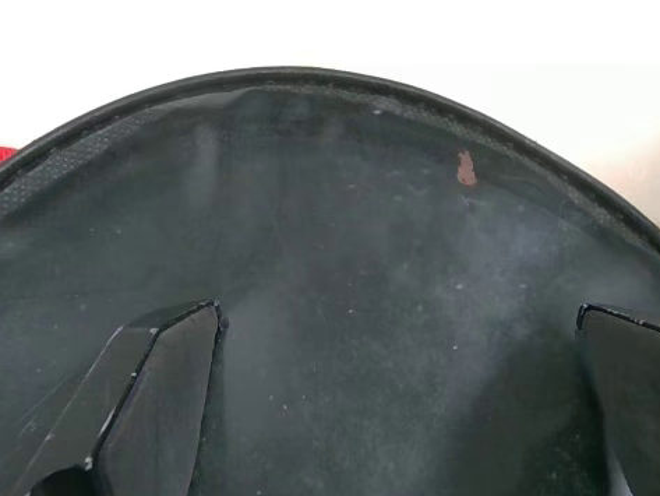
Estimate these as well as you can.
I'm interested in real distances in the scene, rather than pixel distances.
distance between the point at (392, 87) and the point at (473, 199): 3.2 cm
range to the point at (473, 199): 11.9 cm
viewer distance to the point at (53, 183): 11.4 cm
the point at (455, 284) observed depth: 11.1 cm
